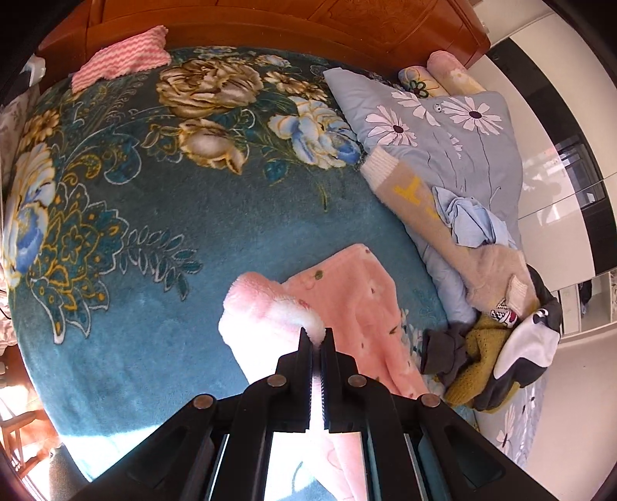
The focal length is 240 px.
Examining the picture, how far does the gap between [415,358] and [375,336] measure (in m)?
0.146

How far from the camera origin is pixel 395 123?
16.72 inches

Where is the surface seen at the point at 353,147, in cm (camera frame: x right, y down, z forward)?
(8.6, -26.3, 44.5)

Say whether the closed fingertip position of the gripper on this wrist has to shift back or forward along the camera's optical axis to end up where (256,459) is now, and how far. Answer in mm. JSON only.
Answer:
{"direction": "back", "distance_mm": 87}

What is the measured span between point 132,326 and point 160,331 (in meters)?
0.034

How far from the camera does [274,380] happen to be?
0.245ft

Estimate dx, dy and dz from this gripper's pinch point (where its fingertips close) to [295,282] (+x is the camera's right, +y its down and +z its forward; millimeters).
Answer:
(-20, -22, 148)

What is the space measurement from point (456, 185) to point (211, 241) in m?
0.617

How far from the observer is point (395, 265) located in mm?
403

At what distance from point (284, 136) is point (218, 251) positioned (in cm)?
24.5

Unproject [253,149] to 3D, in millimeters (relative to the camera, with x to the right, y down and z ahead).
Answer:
(-92, -190, 326)

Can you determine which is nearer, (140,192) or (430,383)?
(140,192)

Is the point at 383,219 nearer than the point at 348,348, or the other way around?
the point at 348,348

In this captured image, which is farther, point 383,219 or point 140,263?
point 383,219

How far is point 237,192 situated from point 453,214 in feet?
1.313

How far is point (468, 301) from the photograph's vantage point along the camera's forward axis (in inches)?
15.88

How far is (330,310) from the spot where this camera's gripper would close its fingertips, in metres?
0.163

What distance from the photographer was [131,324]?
18.9 centimetres

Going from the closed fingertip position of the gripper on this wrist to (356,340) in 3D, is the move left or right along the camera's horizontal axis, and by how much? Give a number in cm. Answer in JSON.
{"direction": "right", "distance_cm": 5.6}

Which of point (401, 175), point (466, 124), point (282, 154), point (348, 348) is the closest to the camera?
point (348, 348)

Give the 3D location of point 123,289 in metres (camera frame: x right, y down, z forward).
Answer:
(-0.200, 0.018, 0.192)

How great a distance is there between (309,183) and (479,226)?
1.296ft

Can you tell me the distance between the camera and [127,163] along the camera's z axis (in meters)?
0.218

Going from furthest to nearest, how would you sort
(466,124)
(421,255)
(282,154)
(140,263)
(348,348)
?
(466,124)
(421,255)
(282,154)
(348,348)
(140,263)

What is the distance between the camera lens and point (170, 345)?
206 millimetres

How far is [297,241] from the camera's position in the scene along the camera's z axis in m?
0.319

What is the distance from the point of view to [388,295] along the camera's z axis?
12.38 inches
